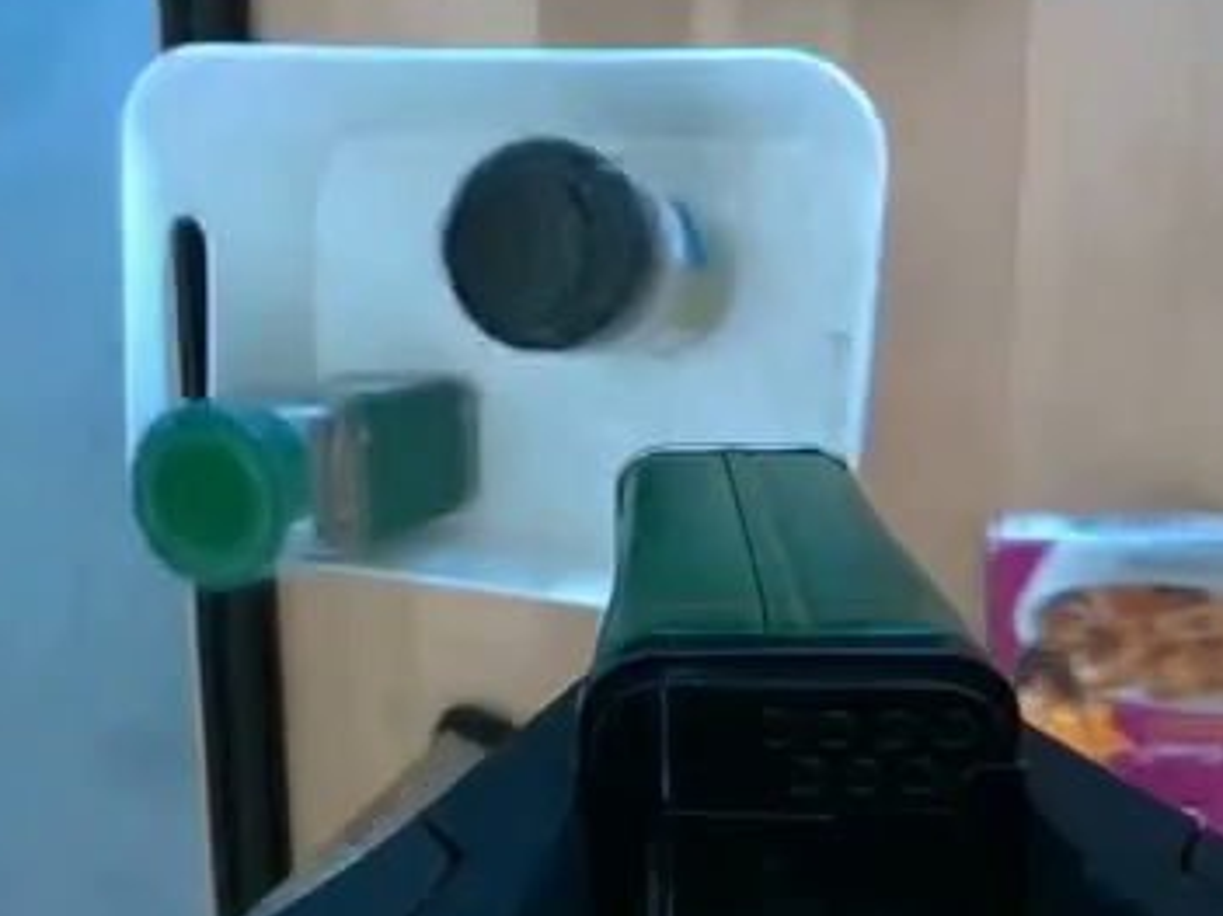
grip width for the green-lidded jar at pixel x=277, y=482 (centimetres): 3.8
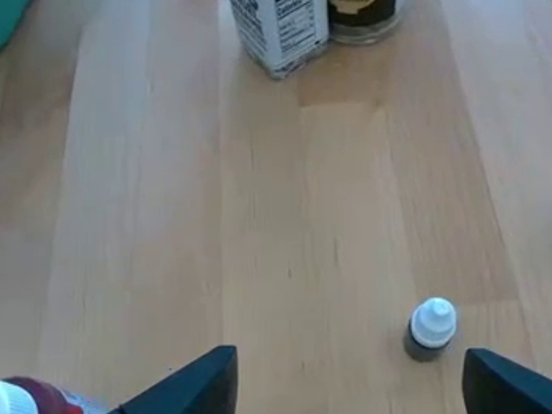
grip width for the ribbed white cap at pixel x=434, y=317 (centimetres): 1.7
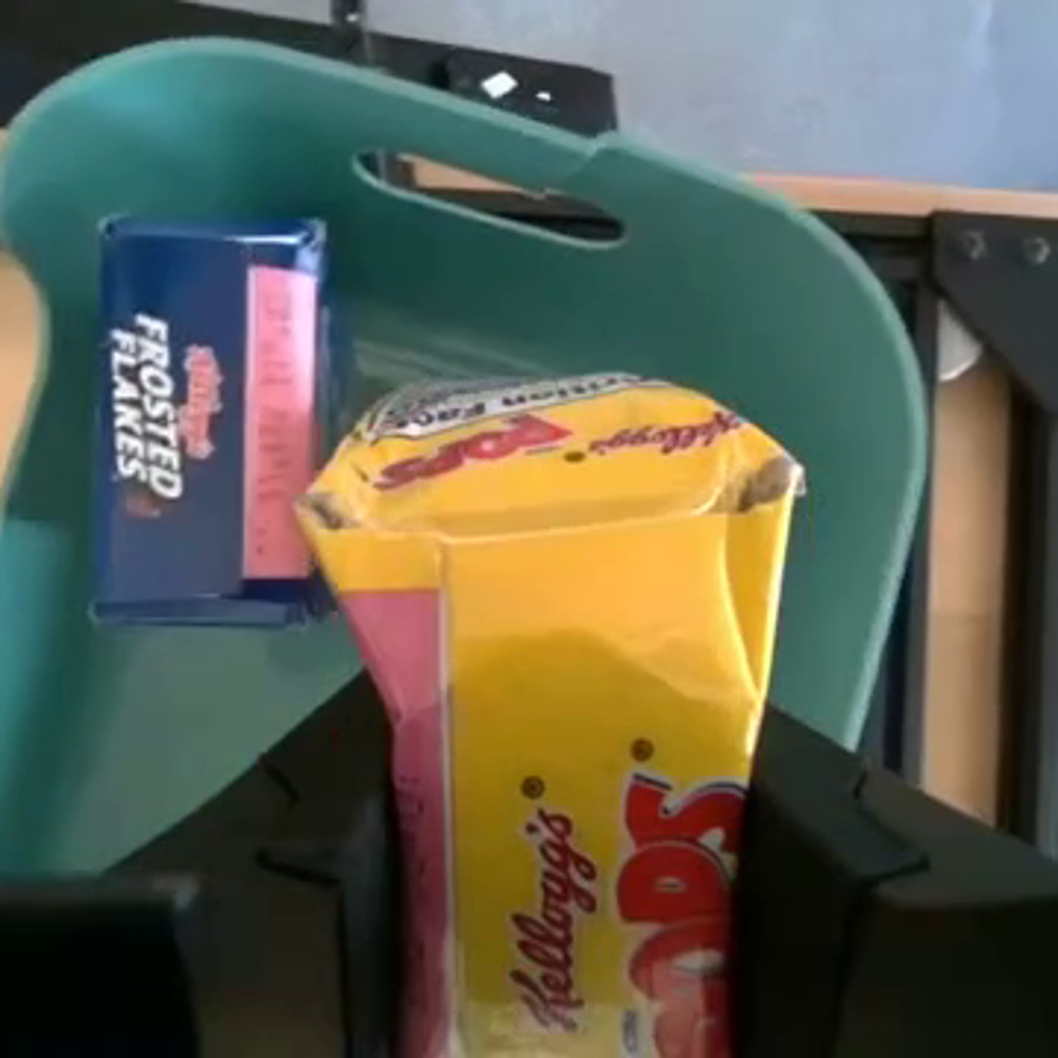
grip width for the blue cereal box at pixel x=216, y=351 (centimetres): 4.1
